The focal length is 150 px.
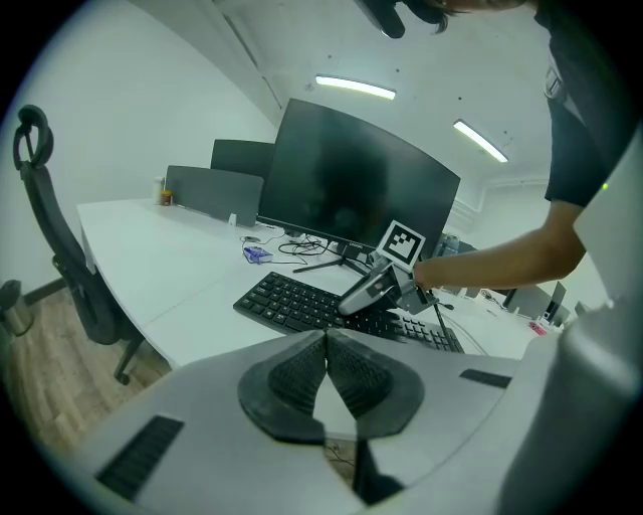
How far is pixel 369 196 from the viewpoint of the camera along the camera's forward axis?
1.350 ft

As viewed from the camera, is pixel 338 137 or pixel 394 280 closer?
pixel 394 280

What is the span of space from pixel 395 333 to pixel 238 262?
39.7 cm

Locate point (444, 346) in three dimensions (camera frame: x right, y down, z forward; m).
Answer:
(0.232, 0.176, 0.217)

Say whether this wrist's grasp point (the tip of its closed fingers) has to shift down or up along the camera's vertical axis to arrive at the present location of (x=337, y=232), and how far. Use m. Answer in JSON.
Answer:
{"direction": "up", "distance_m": 0.117}

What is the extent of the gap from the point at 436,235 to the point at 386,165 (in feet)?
1.036

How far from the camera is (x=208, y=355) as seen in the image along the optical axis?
13.6 centimetres

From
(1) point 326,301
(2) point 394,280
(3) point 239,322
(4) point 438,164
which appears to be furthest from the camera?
(4) point 438,164

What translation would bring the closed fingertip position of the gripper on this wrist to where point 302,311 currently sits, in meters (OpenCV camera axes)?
(-0.040, 0.040, 0.128)

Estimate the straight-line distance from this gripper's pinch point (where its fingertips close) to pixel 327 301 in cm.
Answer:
16.9

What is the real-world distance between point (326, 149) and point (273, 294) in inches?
14.79

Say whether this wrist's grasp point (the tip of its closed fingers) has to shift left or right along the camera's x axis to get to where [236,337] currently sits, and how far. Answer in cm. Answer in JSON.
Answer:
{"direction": "left", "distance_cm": 12.7}

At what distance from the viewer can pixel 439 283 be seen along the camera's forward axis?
0.756ft

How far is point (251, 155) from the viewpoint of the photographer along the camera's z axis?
731mm

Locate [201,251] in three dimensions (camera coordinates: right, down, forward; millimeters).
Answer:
(-338, -6, 357)

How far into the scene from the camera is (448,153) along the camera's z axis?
2.330 metres

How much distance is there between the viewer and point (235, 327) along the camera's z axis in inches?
7.56

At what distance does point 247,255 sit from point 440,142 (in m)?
4.053

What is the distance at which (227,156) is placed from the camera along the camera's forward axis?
2.437 feet

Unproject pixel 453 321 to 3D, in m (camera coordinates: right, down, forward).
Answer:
(0.410, 0.211, 0.367)

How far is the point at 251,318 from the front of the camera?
212 mm

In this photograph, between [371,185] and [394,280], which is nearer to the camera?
[394,280]

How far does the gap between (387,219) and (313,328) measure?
0.380m

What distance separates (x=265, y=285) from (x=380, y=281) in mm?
204

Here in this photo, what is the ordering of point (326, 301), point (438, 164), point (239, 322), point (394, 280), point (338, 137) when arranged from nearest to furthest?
point (239, 322), point (394, 280), point (326, 301), point (338, 137), point (438, 164)

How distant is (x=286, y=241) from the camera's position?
0.661m
